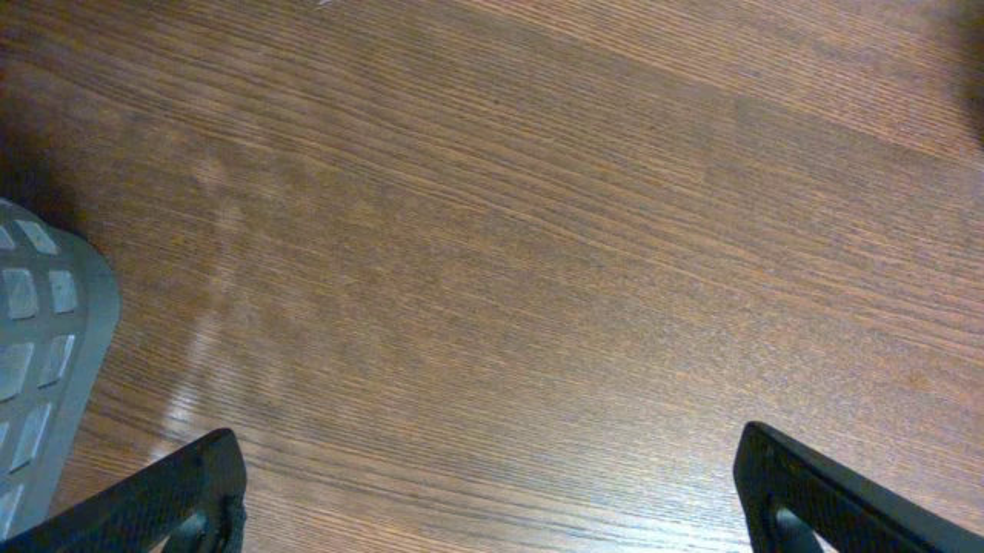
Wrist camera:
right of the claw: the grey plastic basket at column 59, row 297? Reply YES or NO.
NO
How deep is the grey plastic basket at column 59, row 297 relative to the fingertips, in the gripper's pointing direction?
Approx. 10.7 cm
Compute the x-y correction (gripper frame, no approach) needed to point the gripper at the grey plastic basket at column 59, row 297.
Left: 17.7 cm, down: 2.4 cm
